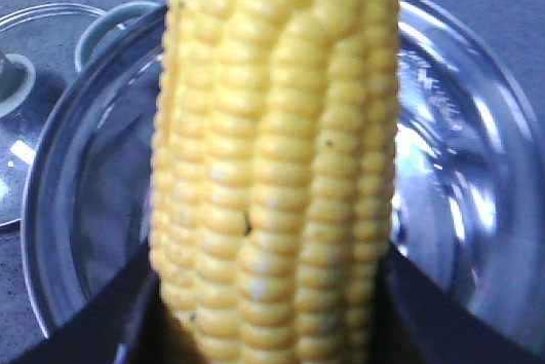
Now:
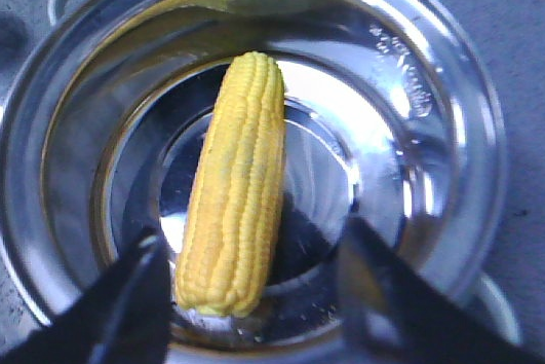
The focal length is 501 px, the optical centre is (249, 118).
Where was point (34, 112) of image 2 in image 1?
[63, 158]
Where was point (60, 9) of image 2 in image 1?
[86, 57]
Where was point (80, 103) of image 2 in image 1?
[108, 146]
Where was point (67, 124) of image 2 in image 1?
[96, 168]
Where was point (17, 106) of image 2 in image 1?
[47, 153]
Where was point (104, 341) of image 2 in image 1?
on the gripper
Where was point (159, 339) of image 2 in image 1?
on the gripper
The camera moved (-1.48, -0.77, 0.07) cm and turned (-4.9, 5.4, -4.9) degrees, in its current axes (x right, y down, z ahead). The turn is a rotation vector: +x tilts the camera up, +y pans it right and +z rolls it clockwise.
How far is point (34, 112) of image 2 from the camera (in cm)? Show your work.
In image 1: (63, 158)
Lens distortion: small
Corrected for the turn = (63, 158) rotated by (4.9, -5.4, 4.9) degrees = (7, 97)
Disparity in x = 7 - 34 = -27 px
Pixels from centre = 7 - 249 = -242 px
Depth = (focal length * move right - pixels from centre * move ahead) / disparity = (501 * (-1.48) - (-242) * 0.07) / (-27) = (-741.48 - (-16.94)) / (-27) = -724.54 / (-27) = 26.8 cm
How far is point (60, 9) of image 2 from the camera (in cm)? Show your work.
In image 1: (86, 57)
Lens distortion: small
Corrected for the turn = (86, 57) rotated by (4.9, -5.4, 4.9) degrees = (37, -7)
Disparity in x = 37 - 60 = -23 px
Pixels from centre = 37 - 249 = -212 px
Depth = (focal length * move right - pixels from centre * move ahead) / disparity = (501 * (-1.48) - (-212) * 0.07) / (-23) = (-741.48 - (-14.84)) / (-23) = -726.64 / (-23) = 31.6 cm
